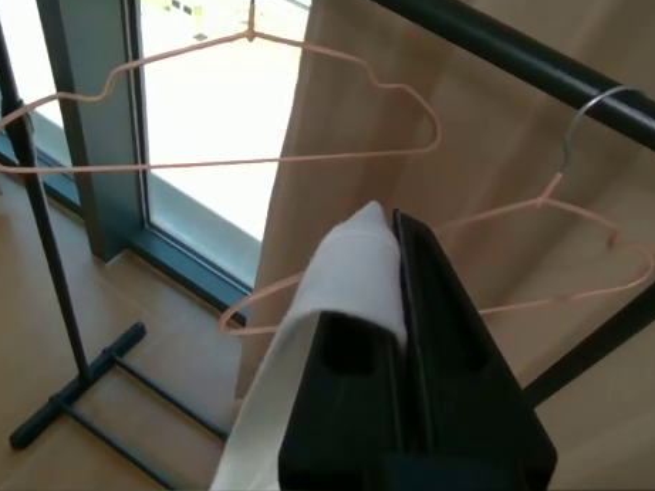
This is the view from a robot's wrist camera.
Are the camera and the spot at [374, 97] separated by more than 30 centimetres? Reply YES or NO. YES
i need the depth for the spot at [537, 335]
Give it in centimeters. 65.4
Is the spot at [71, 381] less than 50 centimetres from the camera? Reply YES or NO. NO
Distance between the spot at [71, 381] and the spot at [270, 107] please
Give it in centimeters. 84.2
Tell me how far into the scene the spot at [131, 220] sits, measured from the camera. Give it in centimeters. 143.7
